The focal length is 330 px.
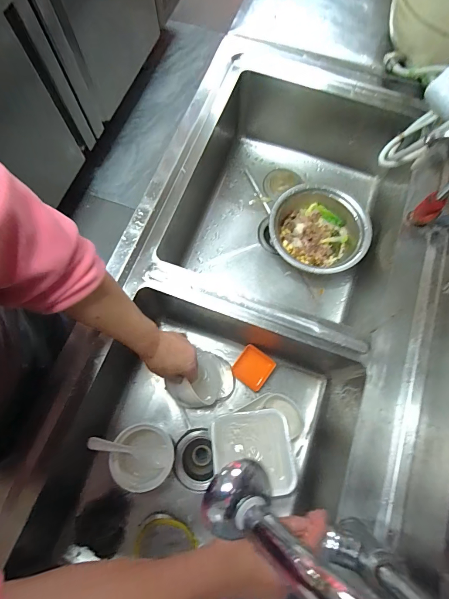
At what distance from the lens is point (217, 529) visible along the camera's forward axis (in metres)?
0.243

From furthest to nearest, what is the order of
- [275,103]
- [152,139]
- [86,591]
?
[152,139]
[275,103]
[86,591]

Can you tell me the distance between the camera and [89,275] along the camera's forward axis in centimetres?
35.2

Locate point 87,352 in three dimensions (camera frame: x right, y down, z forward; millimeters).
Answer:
(-221, 86, 524)

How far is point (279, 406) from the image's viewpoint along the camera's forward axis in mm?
673

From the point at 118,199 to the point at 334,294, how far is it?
1.155 m

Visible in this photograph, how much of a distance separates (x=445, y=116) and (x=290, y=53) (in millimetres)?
444

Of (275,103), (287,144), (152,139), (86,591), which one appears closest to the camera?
(86,591)

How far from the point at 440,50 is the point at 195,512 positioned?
1.034 meters

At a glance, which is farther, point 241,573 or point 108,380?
point 108,380

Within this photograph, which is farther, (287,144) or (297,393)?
(287,144)

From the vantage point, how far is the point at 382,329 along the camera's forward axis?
54.9 centimetres

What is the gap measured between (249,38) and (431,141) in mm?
540

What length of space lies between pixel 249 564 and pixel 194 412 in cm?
40.6

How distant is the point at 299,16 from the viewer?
2.528 feet

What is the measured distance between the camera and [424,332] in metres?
0.542

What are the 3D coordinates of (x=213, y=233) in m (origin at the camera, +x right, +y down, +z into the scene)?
(-0.028, -0.169, 0.826)

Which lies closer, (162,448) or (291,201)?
(162,448)

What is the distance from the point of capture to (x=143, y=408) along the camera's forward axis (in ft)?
2.290

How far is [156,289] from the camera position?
1.884ft

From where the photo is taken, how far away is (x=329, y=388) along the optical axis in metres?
0.688

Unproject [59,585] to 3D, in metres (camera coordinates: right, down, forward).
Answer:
(-0.157, 0.271, 0.309)

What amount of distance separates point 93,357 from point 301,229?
1.862ft
